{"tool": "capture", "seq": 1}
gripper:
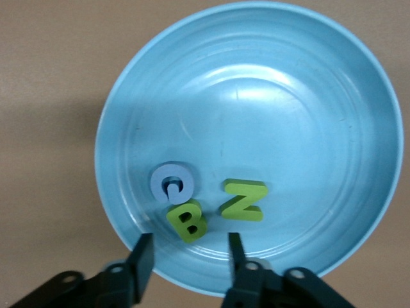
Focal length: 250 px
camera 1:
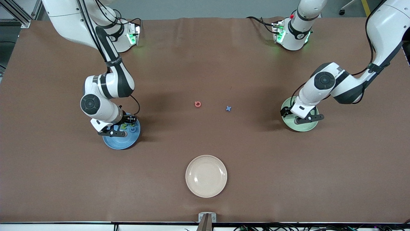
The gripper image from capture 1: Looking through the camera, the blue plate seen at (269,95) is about 6.6 inches away.
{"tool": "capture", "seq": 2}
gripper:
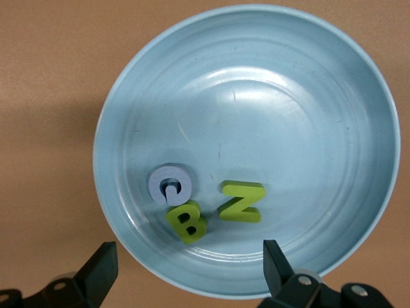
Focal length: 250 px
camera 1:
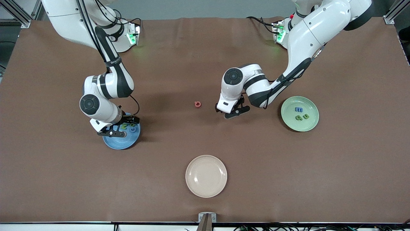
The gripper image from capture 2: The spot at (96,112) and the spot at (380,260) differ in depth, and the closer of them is the spot at (96,112).
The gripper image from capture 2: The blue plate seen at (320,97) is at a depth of 6.6 inches.
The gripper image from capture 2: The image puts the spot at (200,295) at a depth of 8.5 inches.
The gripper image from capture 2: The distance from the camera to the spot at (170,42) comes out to 5.6 inches.
